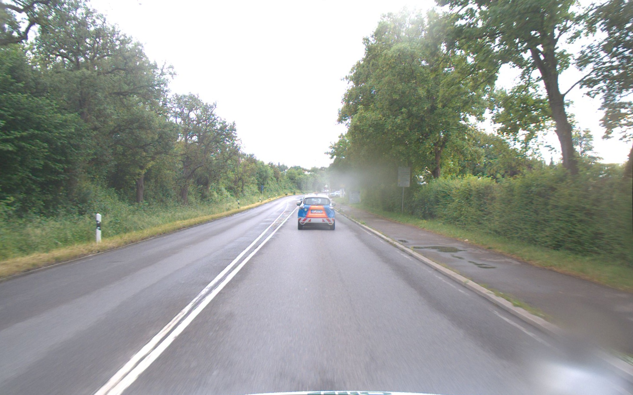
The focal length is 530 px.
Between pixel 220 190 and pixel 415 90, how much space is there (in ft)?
132

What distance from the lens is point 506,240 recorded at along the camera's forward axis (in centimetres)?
1564

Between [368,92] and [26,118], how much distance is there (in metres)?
21.4

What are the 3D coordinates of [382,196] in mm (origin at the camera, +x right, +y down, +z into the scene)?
(5099, 134, 44493)

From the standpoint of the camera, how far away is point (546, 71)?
15482 millimetres

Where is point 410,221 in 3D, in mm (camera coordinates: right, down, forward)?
(4423, 1286, 26529)

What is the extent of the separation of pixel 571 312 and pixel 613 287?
224cm

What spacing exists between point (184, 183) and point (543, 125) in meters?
32.8

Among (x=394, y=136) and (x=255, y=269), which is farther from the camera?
(x=394, y=136)

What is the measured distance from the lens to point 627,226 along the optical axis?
11082 mm

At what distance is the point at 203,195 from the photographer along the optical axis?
5436 centimetres

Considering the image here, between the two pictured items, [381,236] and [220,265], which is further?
[381,236]

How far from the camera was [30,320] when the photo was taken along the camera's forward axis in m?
6.39

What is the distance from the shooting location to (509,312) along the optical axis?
704cm

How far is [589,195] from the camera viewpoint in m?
12.6

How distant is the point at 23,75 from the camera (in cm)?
1910

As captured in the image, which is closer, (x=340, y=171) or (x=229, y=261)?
(x=229, y=261)

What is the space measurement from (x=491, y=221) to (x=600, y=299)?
1170cm

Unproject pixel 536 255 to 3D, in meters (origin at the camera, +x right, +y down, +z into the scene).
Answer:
(4.83, 1.31, 11.96)

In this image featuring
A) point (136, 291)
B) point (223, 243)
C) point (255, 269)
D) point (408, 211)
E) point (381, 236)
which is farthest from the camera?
point (408, 211)

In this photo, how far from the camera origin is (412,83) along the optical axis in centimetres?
2926

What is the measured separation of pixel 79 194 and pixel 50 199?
2.10 metres

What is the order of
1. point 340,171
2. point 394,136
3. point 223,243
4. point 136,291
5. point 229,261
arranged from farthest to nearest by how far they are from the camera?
point 340,171 → point 394,136 → point 223,243 → point 229,261 → point 136,291
